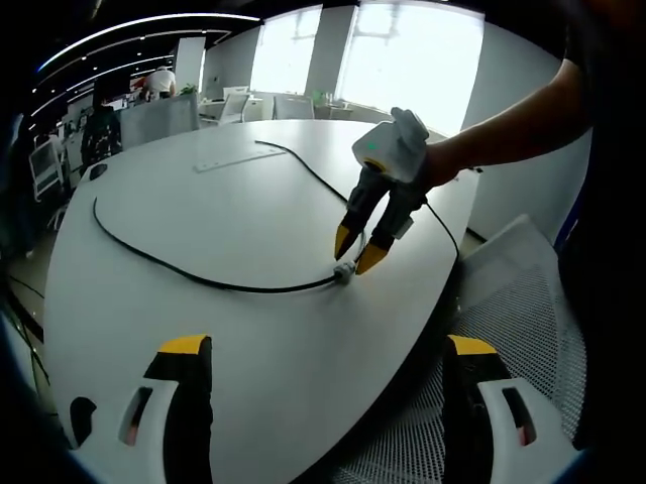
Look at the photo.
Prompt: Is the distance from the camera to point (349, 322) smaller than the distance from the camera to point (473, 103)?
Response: Yep

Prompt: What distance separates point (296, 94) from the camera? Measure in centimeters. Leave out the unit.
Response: 315.5

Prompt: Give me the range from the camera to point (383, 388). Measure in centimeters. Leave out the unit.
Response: 17.6

